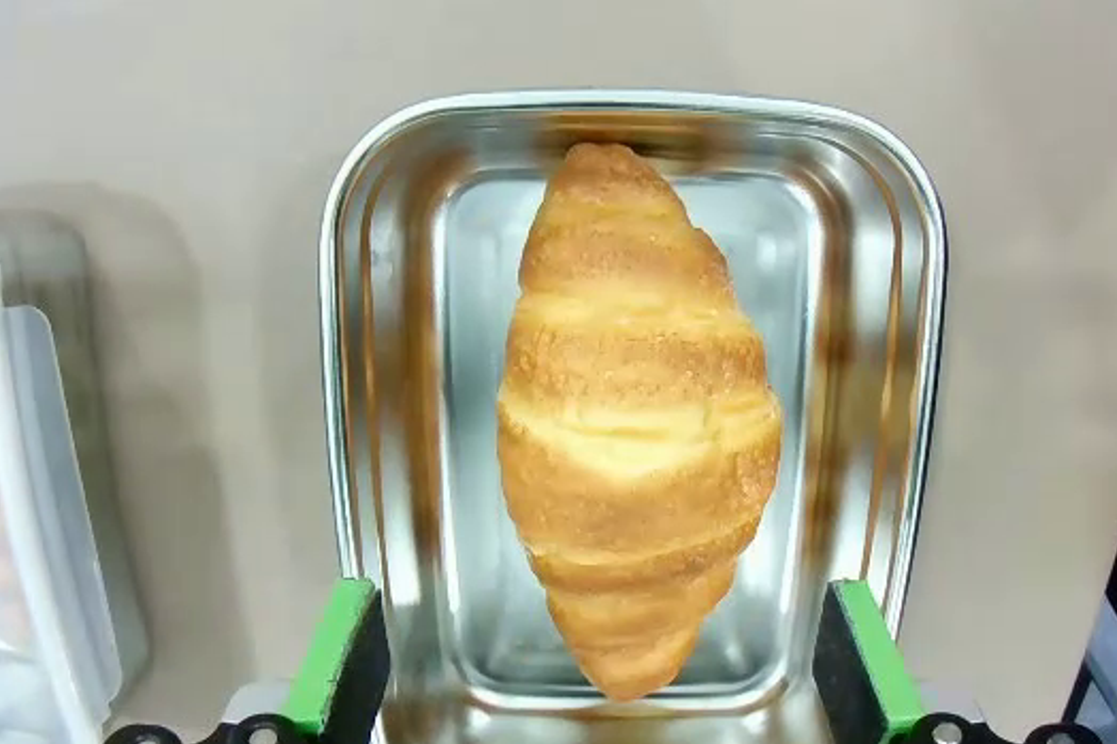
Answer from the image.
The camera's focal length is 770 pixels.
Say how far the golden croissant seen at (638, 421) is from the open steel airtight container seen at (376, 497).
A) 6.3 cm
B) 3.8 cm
A) 6.3 cm
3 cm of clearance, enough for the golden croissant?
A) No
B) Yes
A) No
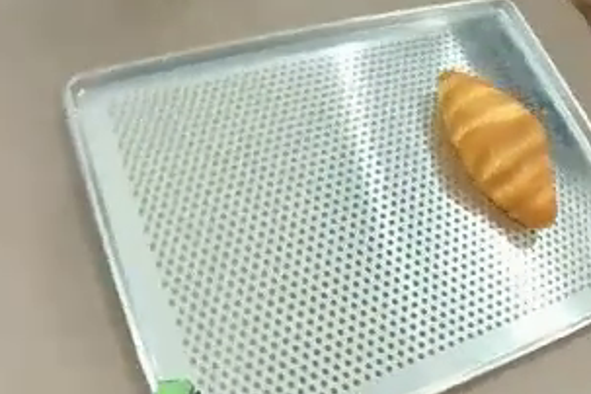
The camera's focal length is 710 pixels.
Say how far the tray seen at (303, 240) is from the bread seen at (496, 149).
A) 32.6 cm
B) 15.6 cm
B) 15.6 cm
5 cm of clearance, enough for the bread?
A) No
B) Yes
A) No
